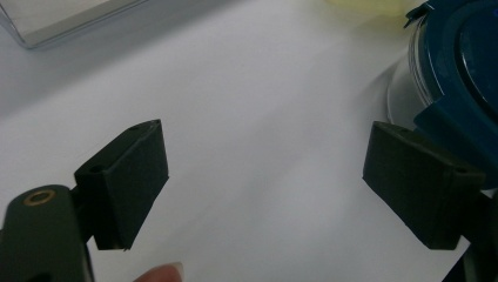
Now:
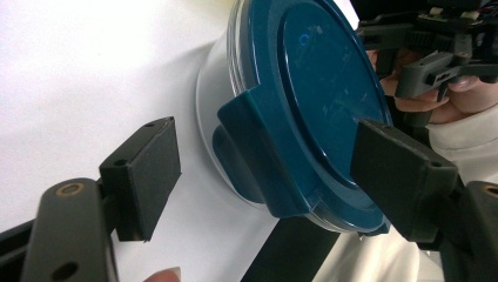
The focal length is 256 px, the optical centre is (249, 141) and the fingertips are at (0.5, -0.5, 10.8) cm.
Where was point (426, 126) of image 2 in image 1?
out of view
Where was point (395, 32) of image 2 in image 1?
out of view
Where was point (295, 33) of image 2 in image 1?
[476, 41]
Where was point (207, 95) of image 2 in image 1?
[397, 108]
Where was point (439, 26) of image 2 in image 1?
out of view
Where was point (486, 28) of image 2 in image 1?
out of view
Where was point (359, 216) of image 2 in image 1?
out of view
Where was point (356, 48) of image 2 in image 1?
out of view
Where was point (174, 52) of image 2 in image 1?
[364, 83]
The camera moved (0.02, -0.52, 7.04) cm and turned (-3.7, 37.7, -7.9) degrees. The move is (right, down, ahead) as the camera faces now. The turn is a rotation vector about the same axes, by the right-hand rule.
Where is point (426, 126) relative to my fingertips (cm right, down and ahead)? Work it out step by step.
Same point in image 1: out of view, so can't triangulate
Depth by eye ≈ 28.8 cm
Right of the camera ≈ 20.2 cm
Down from the camera ≈ -1.7 cm
From the fingertips = (right, down, depth) − fingertips = (20.2, -1.7, 28.8) − (0.5, -0.5, 10.8) = (19.7, -1.2, 18.0) cm
Would the fingertips close on that exact spot? no
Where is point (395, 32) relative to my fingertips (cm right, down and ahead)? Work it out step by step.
Same point in image 1: out of view, so can't triangulate
Depth by eye ≈ 21.7 cm
Right of the camera = (x − centre x) × depth ÷ focal length = (395 − 249) × 21.7 ÷ 256 = 12.4 cm
Down from the camera = (y − centre y) × depth ÷ focal length = (32 − 141) × 21.7 ÷ 256 = -9.2 cm
From the fingertips = (right, down, depth) − fingertips = (12.4, -9.2, 21.7) − (0.5, -0.5, 10.8) = (11.9, -8.7, 10.9) cm
Would the fingertips close on that exact spot? no
